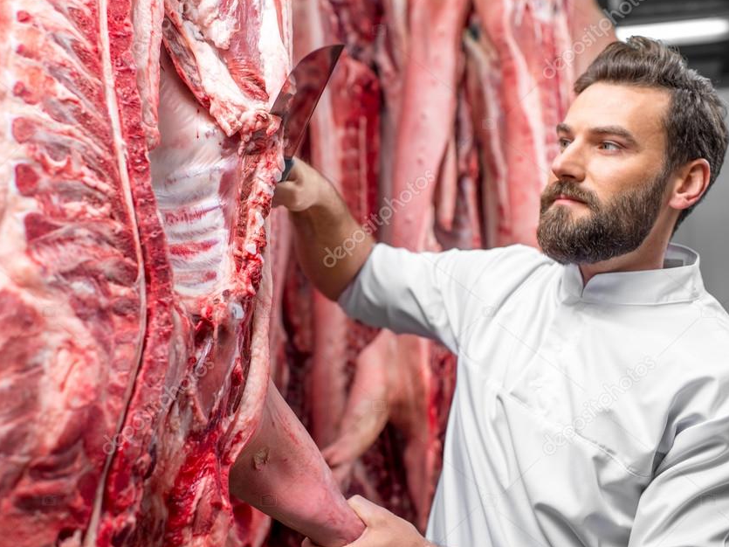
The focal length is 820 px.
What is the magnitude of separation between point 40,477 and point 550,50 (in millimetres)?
1402

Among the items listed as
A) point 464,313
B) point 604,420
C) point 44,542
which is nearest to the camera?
point 44,542

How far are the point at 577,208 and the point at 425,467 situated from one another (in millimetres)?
655

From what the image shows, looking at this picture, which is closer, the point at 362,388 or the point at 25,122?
the point at 25,122

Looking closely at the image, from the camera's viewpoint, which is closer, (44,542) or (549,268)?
(44,542)

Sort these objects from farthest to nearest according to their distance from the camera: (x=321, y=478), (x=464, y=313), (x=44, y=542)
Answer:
(x=464, y=313), (x=321, y=478), (x=44, y=542)

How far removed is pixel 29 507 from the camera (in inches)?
26.4

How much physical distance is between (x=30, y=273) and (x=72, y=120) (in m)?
0.15

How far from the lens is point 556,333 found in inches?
56.4

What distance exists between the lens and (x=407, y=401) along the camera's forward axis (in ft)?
5.53

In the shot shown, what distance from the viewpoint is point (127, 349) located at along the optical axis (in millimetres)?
743

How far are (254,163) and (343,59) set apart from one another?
866mm

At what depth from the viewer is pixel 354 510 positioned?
3.53ft

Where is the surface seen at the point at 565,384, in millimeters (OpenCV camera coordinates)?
(327, 180, 1349)

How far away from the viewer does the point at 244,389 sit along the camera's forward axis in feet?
2.95

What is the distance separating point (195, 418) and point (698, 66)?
94.2 inches

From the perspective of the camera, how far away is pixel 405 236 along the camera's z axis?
172cm

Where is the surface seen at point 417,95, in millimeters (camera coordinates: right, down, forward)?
(112, -376, 1731)

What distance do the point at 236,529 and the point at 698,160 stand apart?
3.17 ft

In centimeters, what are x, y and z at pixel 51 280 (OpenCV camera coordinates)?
(-27, 1, 69)

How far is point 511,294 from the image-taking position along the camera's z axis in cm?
157

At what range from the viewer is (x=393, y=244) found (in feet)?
5.73
